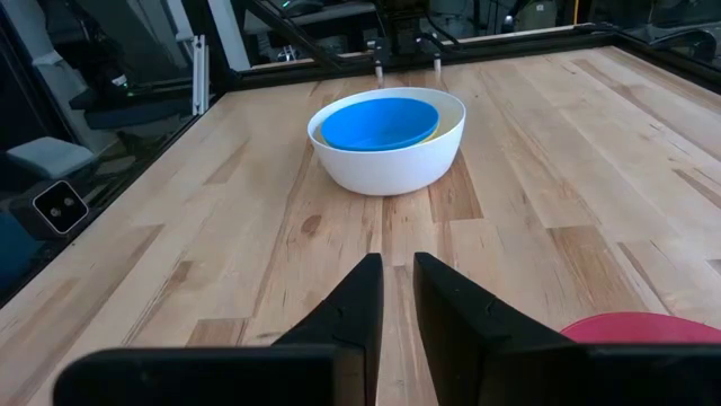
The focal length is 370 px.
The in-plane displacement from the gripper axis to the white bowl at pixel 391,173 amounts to 1.3 cm right and 3.2 cm down.
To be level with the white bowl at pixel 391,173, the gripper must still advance 21.7 cm.
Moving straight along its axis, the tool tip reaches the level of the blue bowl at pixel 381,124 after 32.6 cm.
